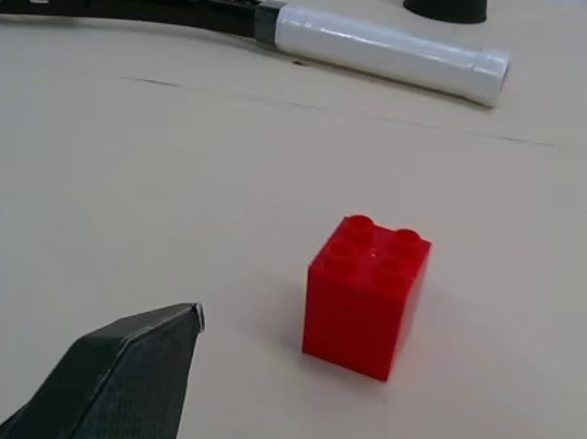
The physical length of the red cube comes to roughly 4.5 cm.
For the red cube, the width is 3.1 cm.
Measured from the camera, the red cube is 15.7 cm away.
